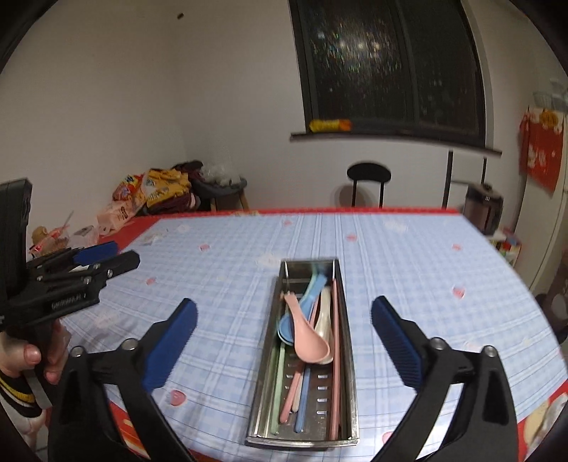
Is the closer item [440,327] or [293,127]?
[440,327]

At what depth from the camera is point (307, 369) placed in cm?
22.5

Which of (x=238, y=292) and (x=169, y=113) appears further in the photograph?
(x=169, y=113)

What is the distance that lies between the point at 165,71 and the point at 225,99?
51.4 centimetres

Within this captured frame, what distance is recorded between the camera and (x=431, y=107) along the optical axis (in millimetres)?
1043

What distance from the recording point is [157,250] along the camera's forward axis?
0.538 metres

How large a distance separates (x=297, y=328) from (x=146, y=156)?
1222 mm

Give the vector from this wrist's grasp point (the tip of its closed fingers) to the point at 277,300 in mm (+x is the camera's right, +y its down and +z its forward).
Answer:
(-8, 51, 161)

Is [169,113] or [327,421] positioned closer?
[327,421]

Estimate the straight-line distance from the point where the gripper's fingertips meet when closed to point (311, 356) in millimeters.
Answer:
131

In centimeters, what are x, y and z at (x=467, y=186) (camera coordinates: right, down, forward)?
(130.3, -35.6, 109.7)

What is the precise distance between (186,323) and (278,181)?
133.9 centimetres

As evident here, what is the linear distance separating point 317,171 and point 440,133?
0.959m

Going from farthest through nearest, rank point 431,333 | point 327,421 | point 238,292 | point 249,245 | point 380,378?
1. point 249,245
2. point 238,292
3. point 431,333
4. point 380,378
5. point 327,421

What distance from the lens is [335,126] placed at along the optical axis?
3.723 feet

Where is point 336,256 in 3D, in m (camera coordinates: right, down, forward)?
(0.109, 0.039, 0.433)

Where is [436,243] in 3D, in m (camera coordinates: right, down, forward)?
(0.358, 0.016, 0.417)

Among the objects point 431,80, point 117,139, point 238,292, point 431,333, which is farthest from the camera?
point 431,80

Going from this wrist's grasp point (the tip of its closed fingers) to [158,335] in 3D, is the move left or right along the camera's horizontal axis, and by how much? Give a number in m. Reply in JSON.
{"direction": "left", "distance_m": 0.051}

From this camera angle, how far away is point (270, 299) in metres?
0.348

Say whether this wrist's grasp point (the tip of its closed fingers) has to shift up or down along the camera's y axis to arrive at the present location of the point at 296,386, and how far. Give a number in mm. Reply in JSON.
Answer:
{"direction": "down", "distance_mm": 130}

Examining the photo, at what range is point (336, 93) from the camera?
1.133 meters

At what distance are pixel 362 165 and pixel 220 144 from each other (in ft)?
2.937

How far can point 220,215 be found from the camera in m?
0.702

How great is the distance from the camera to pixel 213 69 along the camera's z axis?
106.9 cm

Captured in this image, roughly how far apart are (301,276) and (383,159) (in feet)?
3.726

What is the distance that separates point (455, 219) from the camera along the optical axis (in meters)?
0.499
